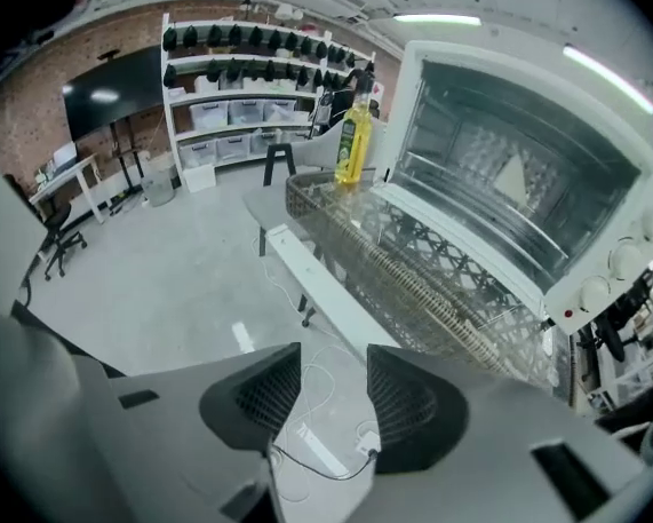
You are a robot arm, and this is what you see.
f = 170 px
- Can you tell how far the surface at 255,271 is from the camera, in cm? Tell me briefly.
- The surface at 255,271 is at a depth of 100.3 cm.
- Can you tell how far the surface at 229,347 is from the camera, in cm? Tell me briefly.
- The surface at 229,347 is at a depth of 68.5 cm.
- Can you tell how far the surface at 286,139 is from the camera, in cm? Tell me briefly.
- The surface at 286,139 is at a depth of 232.9 cm.
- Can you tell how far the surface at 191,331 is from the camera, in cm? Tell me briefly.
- The surface at 191,331 is at a depth of 69.9 cm.
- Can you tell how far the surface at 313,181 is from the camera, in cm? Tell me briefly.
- The surface at 313,181 is at a depth of 35.4 cm.
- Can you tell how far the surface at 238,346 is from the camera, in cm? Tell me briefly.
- The surface at 238,346 is at a depth of 69.6 cm.
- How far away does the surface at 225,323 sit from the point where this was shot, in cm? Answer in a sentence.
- The photo places the surface at 225,323 at a depth of 76.1 cm.
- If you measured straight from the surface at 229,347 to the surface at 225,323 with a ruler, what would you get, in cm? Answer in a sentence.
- The direct distance between the surface at 229,347 and the surface at 225,323 works out to 12.6 cm.
